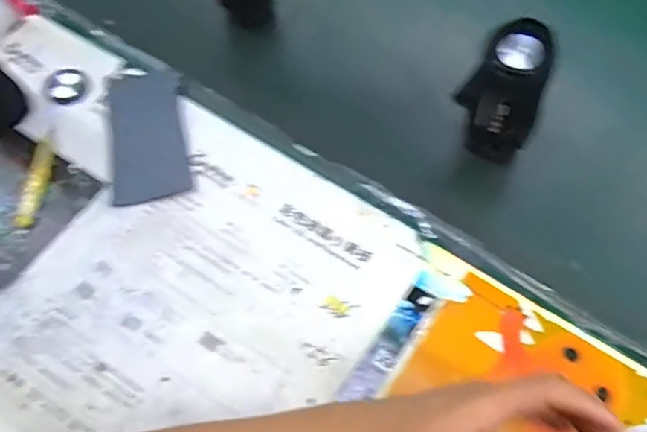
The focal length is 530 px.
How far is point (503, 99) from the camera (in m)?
0.50
